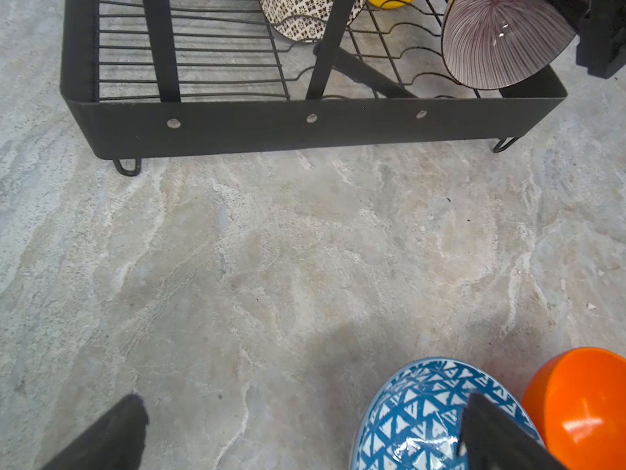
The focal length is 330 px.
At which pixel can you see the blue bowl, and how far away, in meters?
[410, 429], 0.215 meters

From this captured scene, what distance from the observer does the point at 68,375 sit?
19.2 cm

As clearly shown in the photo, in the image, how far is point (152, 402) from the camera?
0.198 metres

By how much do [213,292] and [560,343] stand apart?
292mm

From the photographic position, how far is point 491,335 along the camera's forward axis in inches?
10.80

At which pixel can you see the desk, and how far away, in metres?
(199, 253), 0.239 metres

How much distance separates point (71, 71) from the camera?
193 mm

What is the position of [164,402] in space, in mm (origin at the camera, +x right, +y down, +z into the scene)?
(-91, 94, 200)

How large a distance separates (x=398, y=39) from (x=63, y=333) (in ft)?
1.401

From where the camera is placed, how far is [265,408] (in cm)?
21.2

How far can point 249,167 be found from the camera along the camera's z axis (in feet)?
0.908

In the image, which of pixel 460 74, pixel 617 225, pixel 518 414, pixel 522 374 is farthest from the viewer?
pixel 617 225

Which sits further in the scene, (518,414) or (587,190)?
(587,190)

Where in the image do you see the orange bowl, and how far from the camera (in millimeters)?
[602,429], 239 millimeters

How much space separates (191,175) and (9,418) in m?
0.175

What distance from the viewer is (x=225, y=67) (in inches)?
12.29

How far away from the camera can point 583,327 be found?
0.302 m

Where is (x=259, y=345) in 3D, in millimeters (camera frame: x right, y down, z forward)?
(-37, 70, 225)

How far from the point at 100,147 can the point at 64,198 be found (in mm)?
50

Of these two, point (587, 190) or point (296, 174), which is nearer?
point (296, 174)
